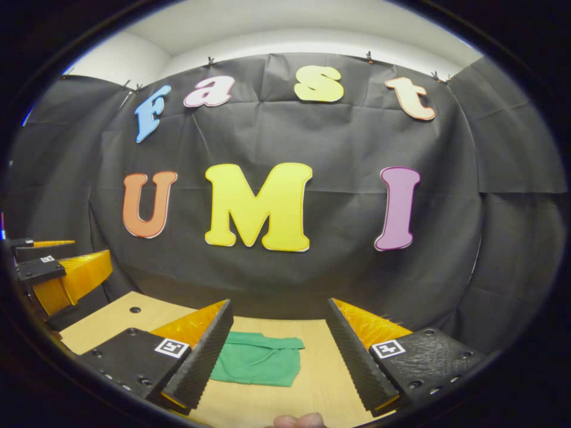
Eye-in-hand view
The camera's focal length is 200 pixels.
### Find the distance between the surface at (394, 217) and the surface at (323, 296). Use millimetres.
390mm

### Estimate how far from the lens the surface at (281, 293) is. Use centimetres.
60.1cm

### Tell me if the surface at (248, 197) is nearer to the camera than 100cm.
yes

